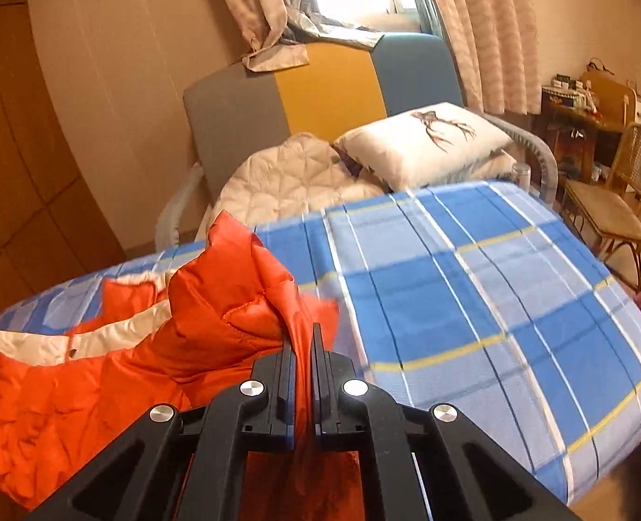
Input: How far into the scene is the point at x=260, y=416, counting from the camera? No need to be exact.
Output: About 67 millimeters.
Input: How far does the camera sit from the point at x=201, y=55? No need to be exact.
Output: About 1021 millimeters.
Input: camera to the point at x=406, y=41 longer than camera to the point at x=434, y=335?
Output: Yep.
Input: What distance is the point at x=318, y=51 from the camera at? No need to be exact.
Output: About 896 millimeters.
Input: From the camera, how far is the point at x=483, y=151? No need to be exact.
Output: About 758 millimeters.
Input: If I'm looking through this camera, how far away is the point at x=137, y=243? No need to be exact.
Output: About 1632 millimeters.
